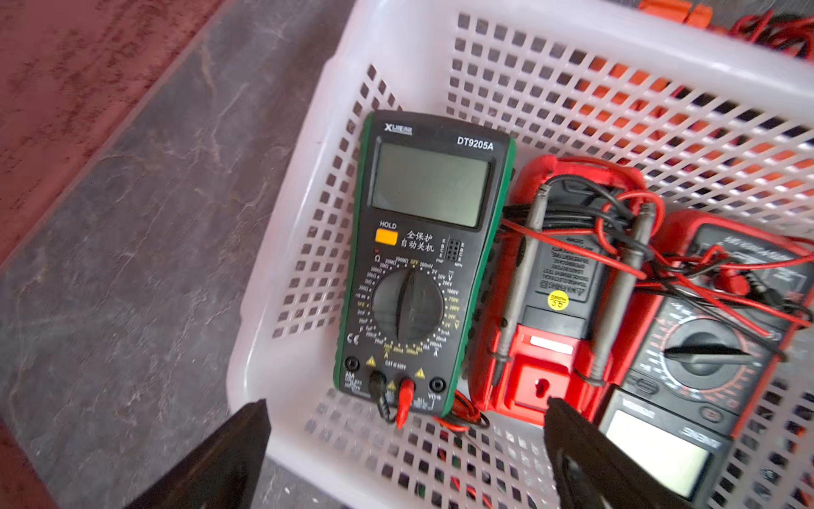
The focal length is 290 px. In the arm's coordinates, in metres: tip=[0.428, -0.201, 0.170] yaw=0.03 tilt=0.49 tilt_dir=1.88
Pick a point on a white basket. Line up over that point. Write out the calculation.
White basket: at (528, 66)
Going straight down, the gripper lands at: (424, 340)
Error right in the image: about 0.062 m
Error up in the image: about 0.150 m
Image right, in the arm's axes = (cos(yaw), sin(yaw)) = (cos(0.03), sin(0.03)) = (1.000, 0.030)
Image up, in the arm's axes = (-sin(yaw), cos(yaw)) = (-0.030, 1.000)
Move = error right * image right + error up * image up = 0.062 * (1.000, 0.030) + 0.150 * (-0.030, 1.000) = (0.058, 0.152) m
Goal = tip + move = (0.428, -0.201) + (0.058, 0.152) = (0.486, -0.049) m
Distance to move = sqrt(0.058^2 + 0.152^2) = 0.163 m
Lined up before moving (within 0.02 m)? 0.163 >= 0.02, so no
